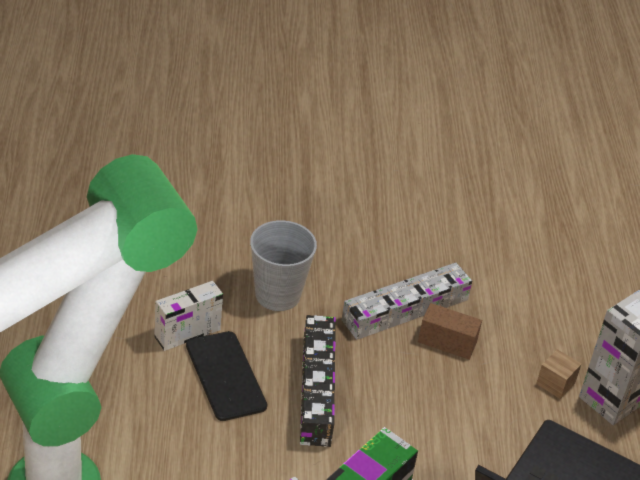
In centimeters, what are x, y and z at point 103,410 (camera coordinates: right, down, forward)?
(-27.7, 21.9, 186.6)

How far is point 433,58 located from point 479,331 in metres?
0.672

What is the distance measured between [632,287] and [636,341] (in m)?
0.314

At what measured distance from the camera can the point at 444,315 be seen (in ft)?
6.520

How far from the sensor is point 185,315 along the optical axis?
1.928 meters

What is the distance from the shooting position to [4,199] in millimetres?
2142

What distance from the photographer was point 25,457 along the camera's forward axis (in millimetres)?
1685

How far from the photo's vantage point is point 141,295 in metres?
2.024

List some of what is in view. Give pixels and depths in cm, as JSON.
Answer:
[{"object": "box", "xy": [318, 381], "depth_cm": 187.7}]

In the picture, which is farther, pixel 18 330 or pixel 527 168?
pixel 527 168

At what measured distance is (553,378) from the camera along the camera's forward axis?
1.946 m

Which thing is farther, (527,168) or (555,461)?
(527,168)

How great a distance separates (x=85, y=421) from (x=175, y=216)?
0.289m

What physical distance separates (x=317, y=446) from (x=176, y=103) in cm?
72.7

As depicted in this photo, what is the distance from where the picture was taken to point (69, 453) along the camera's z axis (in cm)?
166.4

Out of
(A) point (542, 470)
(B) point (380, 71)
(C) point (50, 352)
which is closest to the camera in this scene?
(C) point (50, 352)

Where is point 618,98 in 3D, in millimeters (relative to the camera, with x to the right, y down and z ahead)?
(508, -241, 2476)

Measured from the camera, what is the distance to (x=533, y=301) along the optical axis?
2.091m
